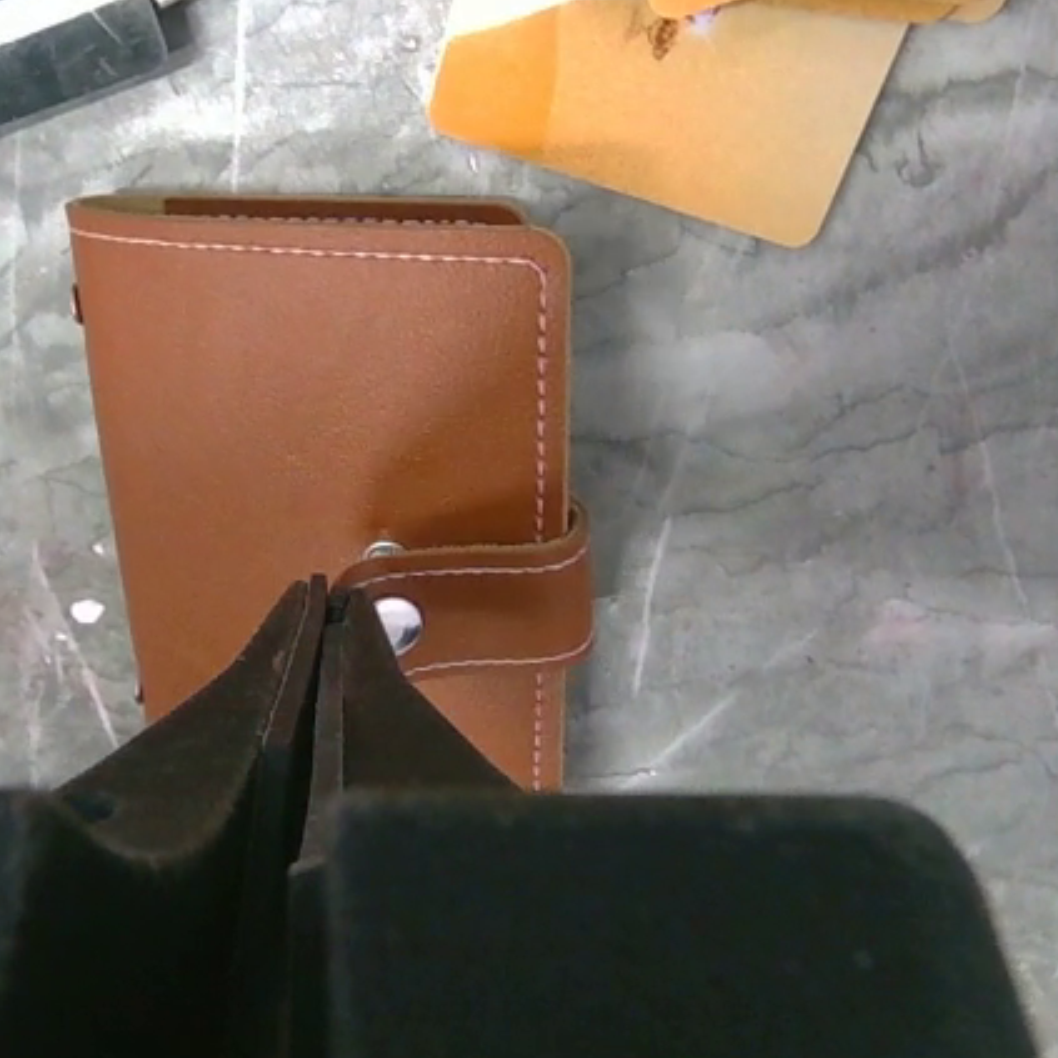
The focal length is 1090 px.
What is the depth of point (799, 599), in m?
0.158
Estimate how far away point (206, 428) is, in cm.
16.3
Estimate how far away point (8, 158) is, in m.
0.180
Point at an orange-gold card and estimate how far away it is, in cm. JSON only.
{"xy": [699, 113], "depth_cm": 13.6}
